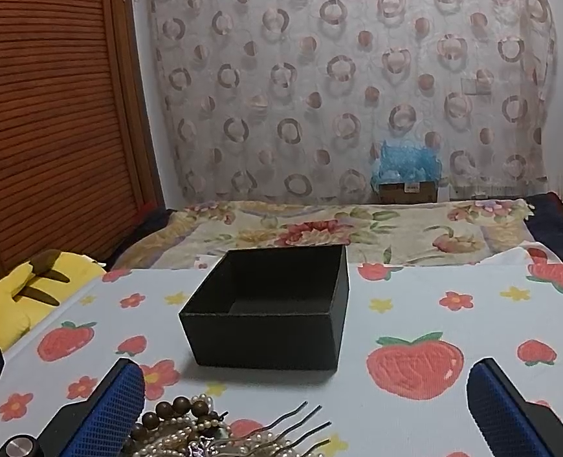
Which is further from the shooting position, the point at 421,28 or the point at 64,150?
the point at 421,28

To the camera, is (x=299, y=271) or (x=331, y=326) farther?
(x=299, y=271)

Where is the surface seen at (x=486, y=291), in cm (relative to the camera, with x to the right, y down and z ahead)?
(21.3, 6.4, 37.1)

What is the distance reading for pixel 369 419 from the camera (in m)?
0.254

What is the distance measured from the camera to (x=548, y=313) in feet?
1.025

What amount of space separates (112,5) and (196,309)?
4.676 feet

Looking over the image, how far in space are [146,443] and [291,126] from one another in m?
2.116

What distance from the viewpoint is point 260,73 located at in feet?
7.097

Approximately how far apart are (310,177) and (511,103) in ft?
4.046

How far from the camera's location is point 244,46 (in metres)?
2.126

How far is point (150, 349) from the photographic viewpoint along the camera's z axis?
0.379 meters

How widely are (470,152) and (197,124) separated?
1.603 metres

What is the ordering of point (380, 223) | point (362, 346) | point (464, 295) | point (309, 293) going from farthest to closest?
point (380, 223)
point (309, 293)
point (464, 295)
point (362, 346)

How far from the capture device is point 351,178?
88.90 inches

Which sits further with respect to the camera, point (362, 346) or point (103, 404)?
point (362, 346)

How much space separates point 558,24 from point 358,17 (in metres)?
1.136

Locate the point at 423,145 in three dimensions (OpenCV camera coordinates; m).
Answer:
(0.780, -0.472, 2.082)

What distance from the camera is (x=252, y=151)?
2344mm

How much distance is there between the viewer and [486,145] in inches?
76.46

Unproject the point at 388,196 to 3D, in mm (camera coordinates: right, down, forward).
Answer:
(545, -166, 1986)

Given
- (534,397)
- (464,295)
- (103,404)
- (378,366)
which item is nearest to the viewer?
(103,404)

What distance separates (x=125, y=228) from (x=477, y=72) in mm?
1870

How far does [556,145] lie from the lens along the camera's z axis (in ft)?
6.029
